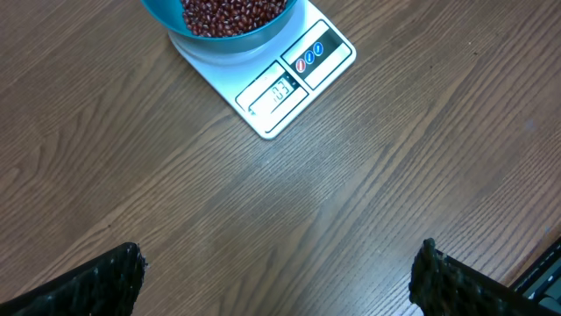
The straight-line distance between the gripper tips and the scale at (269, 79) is 26.5 cm.
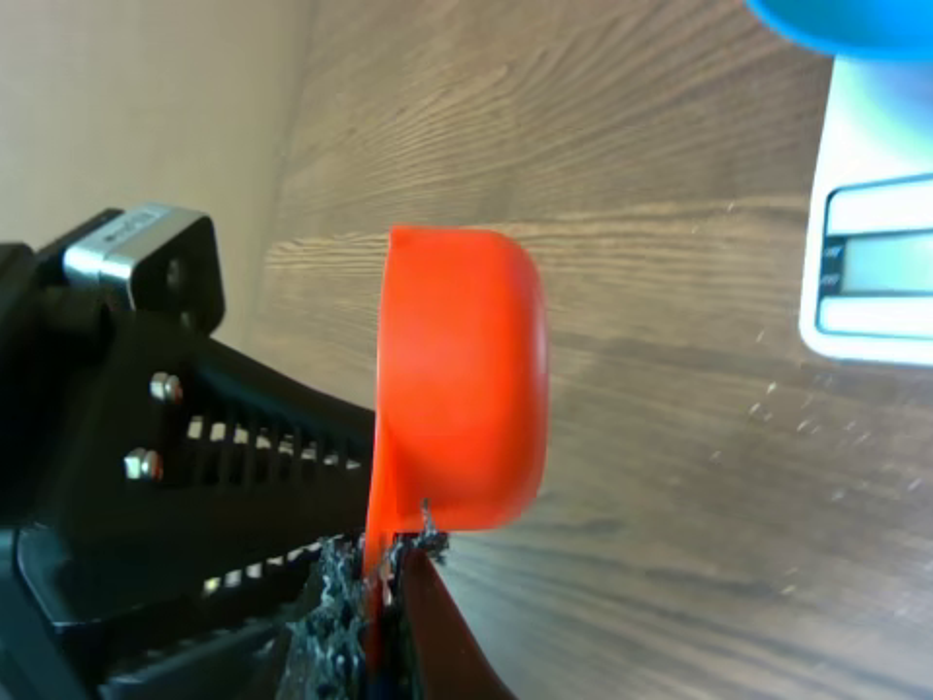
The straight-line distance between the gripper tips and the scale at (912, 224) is 22.9 cm.
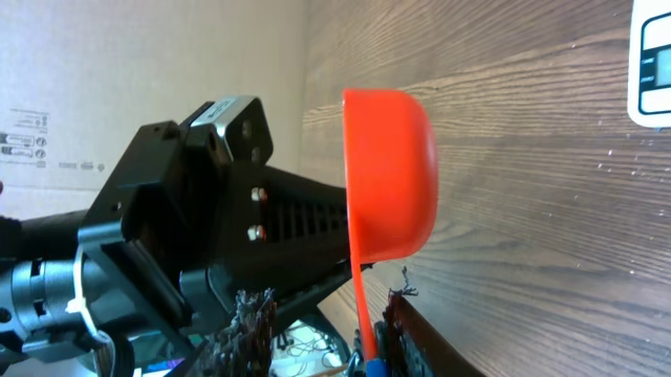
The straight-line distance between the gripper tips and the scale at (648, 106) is 23.3 cm.
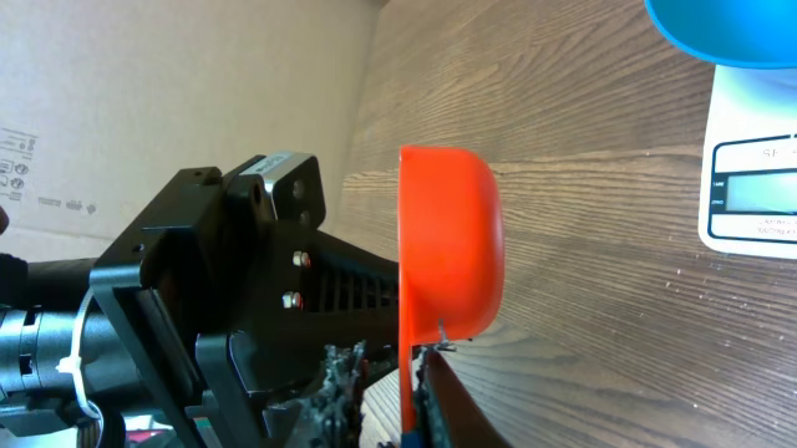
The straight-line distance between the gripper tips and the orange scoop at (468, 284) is 3.0 cm.
